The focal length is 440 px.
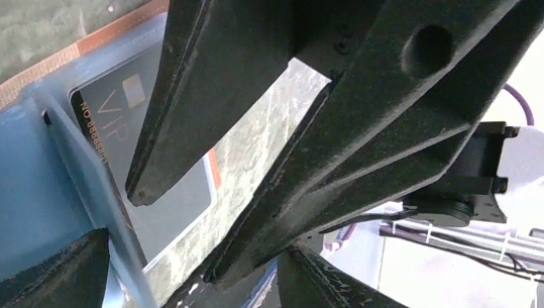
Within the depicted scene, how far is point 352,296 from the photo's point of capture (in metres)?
0.090

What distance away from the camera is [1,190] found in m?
0.113

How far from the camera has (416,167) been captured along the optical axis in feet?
0.452

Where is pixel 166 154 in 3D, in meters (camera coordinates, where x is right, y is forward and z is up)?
(-0.032, 0.129, 0.000)

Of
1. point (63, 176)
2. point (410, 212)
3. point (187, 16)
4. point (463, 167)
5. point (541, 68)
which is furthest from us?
point (541, 68)

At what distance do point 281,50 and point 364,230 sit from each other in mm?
554

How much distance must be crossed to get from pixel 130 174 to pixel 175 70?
3.5cm

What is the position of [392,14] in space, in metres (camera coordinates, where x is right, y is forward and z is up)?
(0.021, 0.085, 0.025)

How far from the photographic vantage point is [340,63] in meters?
0.148

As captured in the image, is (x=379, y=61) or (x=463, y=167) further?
(x=463, y=167)

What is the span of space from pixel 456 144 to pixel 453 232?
67.7 centimetres

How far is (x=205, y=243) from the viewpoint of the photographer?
251 millimetres

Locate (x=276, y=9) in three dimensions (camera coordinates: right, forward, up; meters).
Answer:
(0.001, 0.135, 0.043)

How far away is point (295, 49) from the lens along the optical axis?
159mm

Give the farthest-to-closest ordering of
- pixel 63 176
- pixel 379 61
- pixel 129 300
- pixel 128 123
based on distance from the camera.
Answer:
pixel 129 300 → pixel 128 123 → pixel 63 176 → pixel 379 61

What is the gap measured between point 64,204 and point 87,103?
0.035 m

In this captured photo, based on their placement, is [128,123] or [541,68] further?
[541,68]

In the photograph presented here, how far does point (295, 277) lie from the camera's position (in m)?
0.114

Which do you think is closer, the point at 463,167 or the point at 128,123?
the point at 128,123

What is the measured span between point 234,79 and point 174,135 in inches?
1.04

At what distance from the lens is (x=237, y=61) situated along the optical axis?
0.436 feet

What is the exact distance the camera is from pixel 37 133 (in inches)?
4.77

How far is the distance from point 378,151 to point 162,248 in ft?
0.393
